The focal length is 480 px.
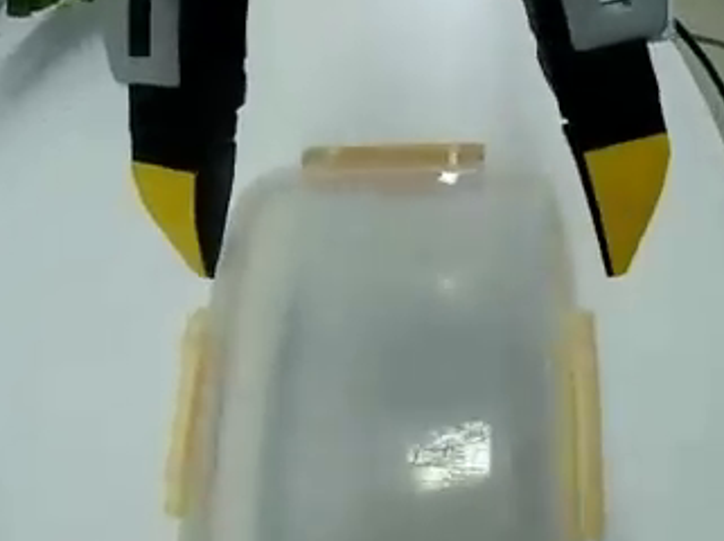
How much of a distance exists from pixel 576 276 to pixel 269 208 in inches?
6.35

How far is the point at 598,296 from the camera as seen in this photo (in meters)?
0.201

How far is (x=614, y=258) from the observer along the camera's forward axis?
0.116 m

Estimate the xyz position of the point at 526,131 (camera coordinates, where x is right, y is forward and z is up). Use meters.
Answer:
(0.091, 0.256, 0.082)

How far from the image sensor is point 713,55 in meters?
1.395

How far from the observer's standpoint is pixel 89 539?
0.185 m

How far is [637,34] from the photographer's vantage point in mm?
78

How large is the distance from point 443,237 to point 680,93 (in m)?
0.212

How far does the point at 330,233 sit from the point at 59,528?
21.6 cm

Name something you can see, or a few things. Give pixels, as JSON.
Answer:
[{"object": "clear plastic food container", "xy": [384, 458]}]

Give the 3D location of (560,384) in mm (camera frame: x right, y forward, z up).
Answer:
(83, 184, -47)

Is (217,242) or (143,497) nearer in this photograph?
(217,242)

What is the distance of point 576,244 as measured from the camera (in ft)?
0.707

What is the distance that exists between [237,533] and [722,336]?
24.2 cm

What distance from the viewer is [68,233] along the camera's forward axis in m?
0.287

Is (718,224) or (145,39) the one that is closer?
(145,39)

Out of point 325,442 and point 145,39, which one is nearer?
point 145,39

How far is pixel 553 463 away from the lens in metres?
0.169
